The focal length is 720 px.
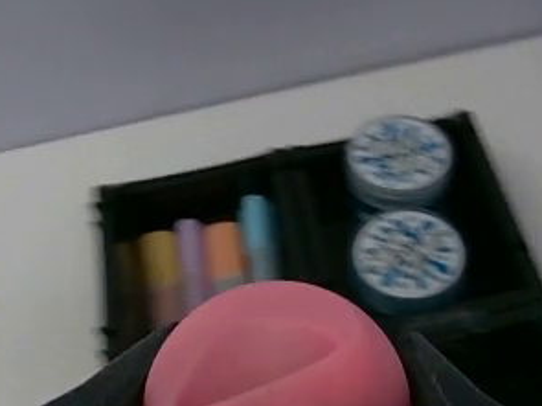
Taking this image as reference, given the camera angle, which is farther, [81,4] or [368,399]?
[81,4]

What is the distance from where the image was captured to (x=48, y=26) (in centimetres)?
51.5

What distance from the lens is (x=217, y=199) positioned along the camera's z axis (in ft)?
1.68

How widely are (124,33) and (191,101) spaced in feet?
0.28

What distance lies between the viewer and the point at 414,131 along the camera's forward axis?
458mm

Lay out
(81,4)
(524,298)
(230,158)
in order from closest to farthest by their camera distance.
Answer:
(524,298) → (81,4) → (230,158)

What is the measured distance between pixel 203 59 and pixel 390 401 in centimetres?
48.0

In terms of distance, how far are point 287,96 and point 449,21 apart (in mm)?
141

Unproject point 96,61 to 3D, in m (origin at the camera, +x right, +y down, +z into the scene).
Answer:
(-0.127, -0.103, 0.545)

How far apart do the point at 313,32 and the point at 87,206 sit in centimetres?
21.5

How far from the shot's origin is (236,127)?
578mm

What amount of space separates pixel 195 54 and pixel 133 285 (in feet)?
0.65

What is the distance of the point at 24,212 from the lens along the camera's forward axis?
0.55 m

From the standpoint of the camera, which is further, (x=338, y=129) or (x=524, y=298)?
(x=338, y=129)

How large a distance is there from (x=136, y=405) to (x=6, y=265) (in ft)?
1.47

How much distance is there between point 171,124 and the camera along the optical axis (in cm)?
58.9

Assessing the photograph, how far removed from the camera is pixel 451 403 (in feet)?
0.33

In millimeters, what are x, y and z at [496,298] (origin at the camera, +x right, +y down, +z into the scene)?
(120, 51, 373)

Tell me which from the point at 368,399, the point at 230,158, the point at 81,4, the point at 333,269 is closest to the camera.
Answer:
the point at 368,399

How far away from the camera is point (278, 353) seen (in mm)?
109

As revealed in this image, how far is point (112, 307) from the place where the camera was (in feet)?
1.32

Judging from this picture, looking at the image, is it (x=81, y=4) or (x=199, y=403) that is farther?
(x=81, y=4)

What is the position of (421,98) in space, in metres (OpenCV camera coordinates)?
(0.120, -0.083, 0.575)
